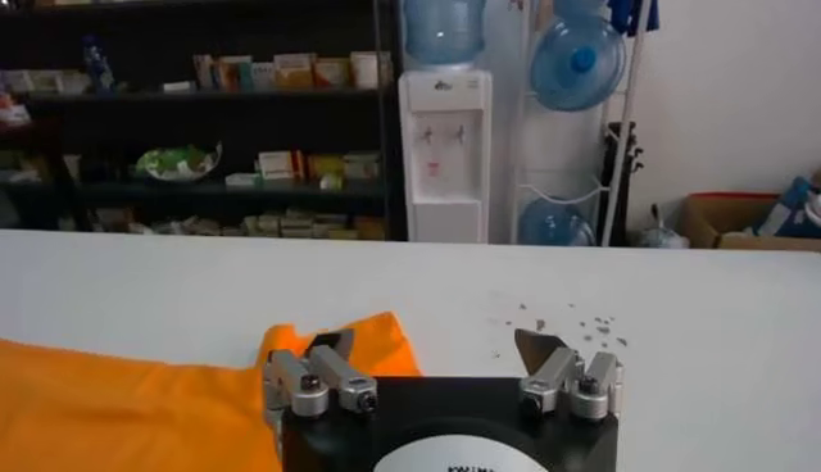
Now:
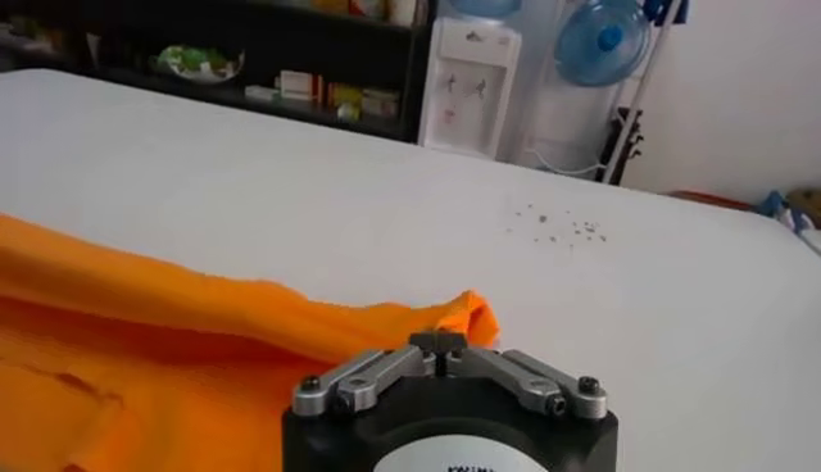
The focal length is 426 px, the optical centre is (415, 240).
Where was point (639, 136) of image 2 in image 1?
[637, 149]
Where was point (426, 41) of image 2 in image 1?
[395, 99]
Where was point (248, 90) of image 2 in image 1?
[228, 180]
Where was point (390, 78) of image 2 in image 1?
[366, 141]
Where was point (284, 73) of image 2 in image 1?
[262, 156]
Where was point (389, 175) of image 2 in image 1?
[348, 292]
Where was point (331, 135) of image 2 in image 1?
[283, 247]
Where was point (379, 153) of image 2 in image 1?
[337, 261]
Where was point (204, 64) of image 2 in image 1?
[181, 164]
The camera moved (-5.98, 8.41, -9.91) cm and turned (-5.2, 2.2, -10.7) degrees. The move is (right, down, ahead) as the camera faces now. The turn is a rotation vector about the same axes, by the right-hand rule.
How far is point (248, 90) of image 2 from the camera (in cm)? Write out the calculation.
Match in image 1: (228, 180)
Lens distortion: small
Corrected for the turn = (228, 180) rotated by (5.2, -2.2, 10.7) degrees = (223, 102)
Shift in x = 223 − 248 = -25 px
Pixels from centre = 223 − 415 = -192 px
Depth = (focal length × move right − pixels from centre × move ahead) / shift = (426 × (-5.98) − (-192) × (-9.91)) / (-25) = (-2547.48 − 1902.72) / (-25) = -4450.2 / (-25) = 178.0 cm
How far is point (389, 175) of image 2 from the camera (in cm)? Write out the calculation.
Match in image 1: (348, 292)
Lens distortion: small
Corrected for the turn = (348, 292) rotated by (5.2, -2.2, 10.7) degrees = (327, 239)
Shift in y = 239 − 175 = 64 px
Pixels from centre = 239 − 240 = -1 px
Depth = (focal length × move down − pixels from centre × move ahead) / shift = (426 × 8.41 − (-1) × (-9.91)) / 64 = (3582.66 − 9.91) / 64 = 3572.75 / 64 = 55.8 cm
